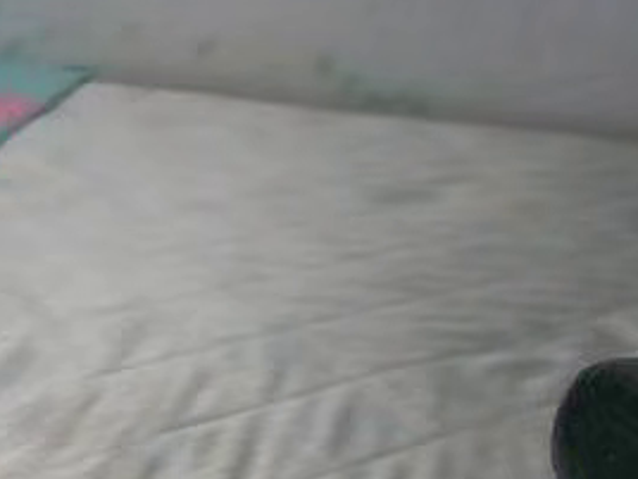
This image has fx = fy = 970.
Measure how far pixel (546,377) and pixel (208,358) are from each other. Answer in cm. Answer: about 29.0 centimetres
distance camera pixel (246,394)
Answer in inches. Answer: about 30.8 inches
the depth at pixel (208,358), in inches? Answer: about 32.5 inches
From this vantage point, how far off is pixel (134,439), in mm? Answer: about 716 millimetres
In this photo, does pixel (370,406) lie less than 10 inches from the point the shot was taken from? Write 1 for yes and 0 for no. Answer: 0
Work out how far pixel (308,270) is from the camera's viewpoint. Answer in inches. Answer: about 39.0 inches
